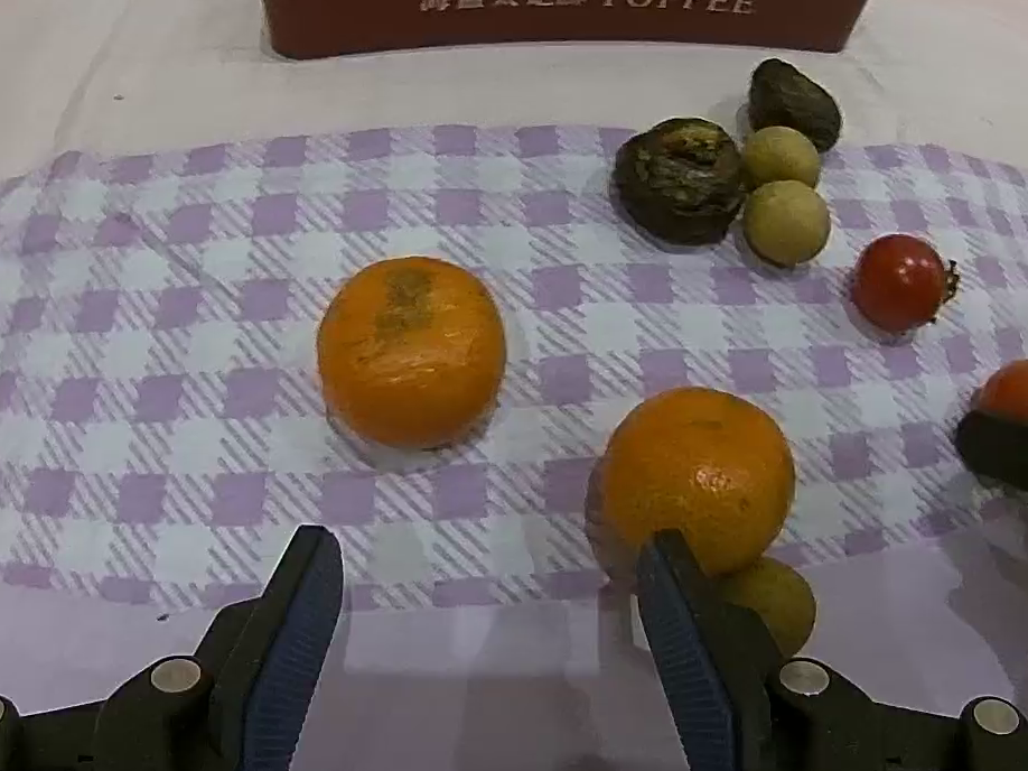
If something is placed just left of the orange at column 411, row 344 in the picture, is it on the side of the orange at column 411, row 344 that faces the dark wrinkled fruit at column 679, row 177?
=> no
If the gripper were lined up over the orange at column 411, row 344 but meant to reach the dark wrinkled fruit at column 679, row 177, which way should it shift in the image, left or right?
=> right
